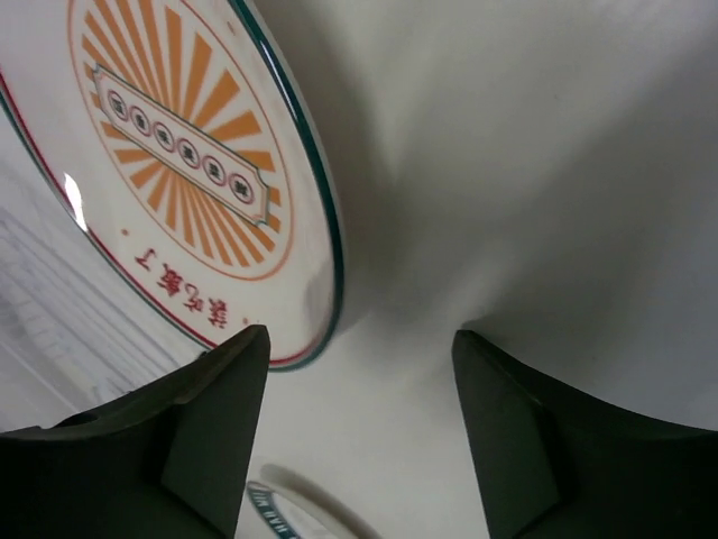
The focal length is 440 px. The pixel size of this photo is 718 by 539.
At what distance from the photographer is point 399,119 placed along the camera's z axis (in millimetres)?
111

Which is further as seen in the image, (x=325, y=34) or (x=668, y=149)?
(x=325, y=34)

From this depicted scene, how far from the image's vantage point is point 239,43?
125 millimetres

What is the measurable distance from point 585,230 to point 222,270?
0.539ft

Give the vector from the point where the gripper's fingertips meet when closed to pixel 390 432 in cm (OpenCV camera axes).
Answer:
(1.4, 5.4, 6.1)

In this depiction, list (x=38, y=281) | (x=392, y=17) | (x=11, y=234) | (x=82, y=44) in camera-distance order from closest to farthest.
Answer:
1. (x=392, y=17)
2. (x=82, y=44)
3. (x=11, y=234)
4. (x=38, y=281)

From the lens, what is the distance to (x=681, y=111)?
0.077 m

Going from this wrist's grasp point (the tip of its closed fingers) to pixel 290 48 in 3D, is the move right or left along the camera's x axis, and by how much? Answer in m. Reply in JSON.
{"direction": "left", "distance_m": 0.018}

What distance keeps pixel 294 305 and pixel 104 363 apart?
0.484 m

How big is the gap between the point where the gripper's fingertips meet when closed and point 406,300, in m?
0.021

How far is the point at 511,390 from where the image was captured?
0.092 metres

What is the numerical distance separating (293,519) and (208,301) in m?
0.283

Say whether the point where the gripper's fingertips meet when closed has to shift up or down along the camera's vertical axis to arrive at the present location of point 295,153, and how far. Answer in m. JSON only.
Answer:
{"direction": "up", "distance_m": 0.059}

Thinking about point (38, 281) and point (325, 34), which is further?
point (38, 281)

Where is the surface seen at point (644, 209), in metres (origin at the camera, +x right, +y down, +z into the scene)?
(0.057, -0.013, 0.090)

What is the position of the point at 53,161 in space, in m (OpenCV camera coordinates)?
(-0.165, -0.060, 0.229)

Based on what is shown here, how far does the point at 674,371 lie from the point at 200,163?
16.9 cm

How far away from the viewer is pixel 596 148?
3.49 inches

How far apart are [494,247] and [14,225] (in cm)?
48.1

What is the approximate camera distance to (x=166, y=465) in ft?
0.241

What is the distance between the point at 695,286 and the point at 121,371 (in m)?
0.572

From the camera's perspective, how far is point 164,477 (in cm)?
7.2

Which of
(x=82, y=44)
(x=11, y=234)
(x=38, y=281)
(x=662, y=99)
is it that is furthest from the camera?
(x=38, y=281)

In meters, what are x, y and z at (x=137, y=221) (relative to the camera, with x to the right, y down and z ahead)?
(-0.122, -0.028, 0.233)

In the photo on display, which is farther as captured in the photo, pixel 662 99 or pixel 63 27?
pixel 63 27

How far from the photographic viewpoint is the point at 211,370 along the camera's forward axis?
103mm

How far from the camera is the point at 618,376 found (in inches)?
4.58
